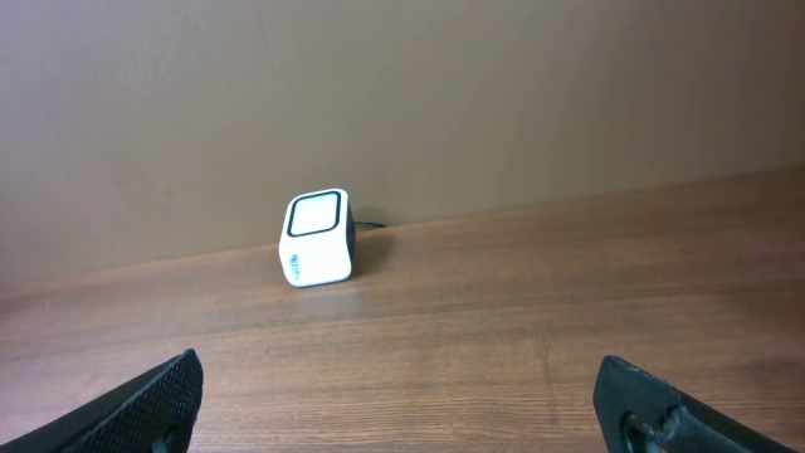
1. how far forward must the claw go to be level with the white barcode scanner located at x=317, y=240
0.385 m
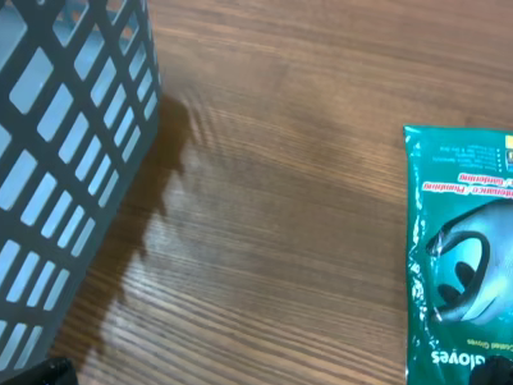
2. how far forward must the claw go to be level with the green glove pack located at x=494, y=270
0.188 m
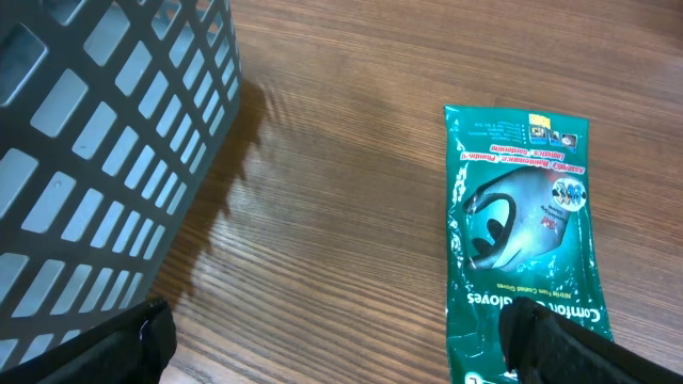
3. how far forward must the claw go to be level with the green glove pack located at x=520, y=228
0.186 m
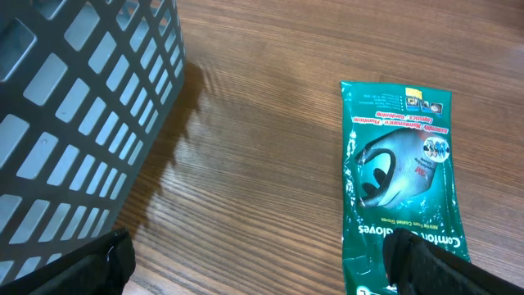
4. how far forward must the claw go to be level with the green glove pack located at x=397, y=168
0.192 m
